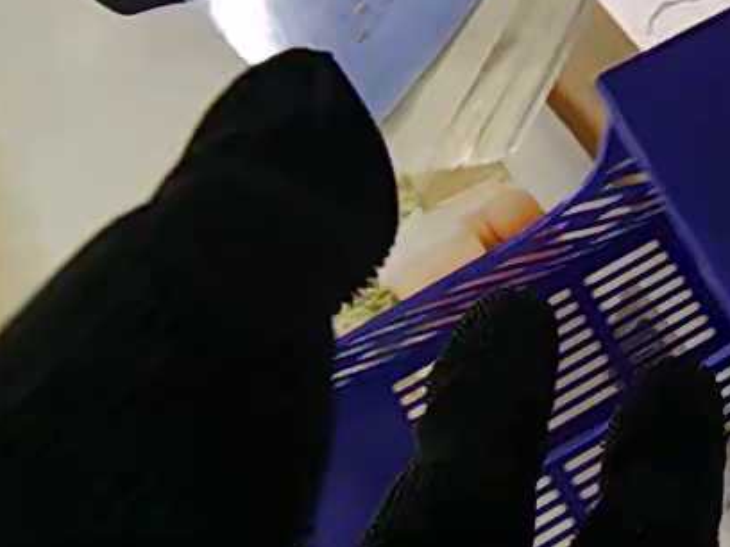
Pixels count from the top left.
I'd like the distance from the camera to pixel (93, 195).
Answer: 95.2 centimetres or so.
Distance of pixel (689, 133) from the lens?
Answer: 24.2 centimetres or so.
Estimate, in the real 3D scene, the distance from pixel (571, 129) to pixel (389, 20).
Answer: I get 68.9 centimetres.
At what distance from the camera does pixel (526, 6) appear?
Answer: About 15.1 centimetres.
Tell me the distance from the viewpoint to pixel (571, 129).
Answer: Maybe 82.5 centimetres.
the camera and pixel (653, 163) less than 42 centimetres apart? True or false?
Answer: True
